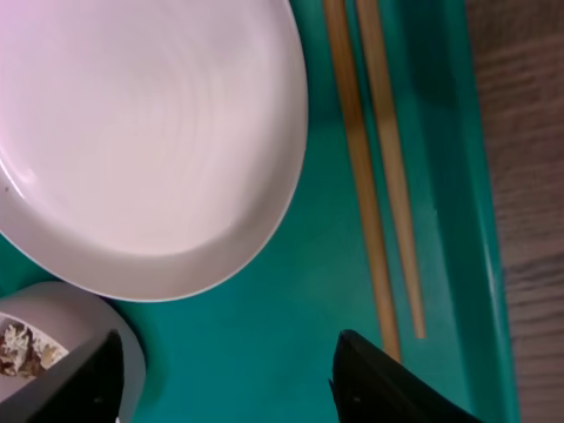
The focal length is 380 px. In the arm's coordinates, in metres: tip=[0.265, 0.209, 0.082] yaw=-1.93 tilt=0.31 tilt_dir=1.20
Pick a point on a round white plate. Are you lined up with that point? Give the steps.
Round white plate: pixel (116, 112)
Spot straight below the gripper: (278, 233)
Error right in the image ≈ -0.078 m
Error up in the image ≈ 0.041 m
Image right, in the arm's axes = (cos(yaw), sin(yaw)) = (cos(-1.93), sin(-1.93)) = (-0.352, -0.936)
Image up, in the arm's axes = (-sin(yaw), cos(yaw)) = (0.936, -0.352)
Move = error right · image right + error up · image up = -0.078 · (-0.352, -0.936) + 0.041 · (0.936, -0.352) = (0.066, 0.059) m
Target = tip + move = (0.265, 0.209) + (0.066, 0.059) = (0.331, 0.268) m
Length of the move = √(0.066² + 0.059²) = 0.089 m
Lined up (within 0.02 m)? 0.089 ≥ 0.02, so no
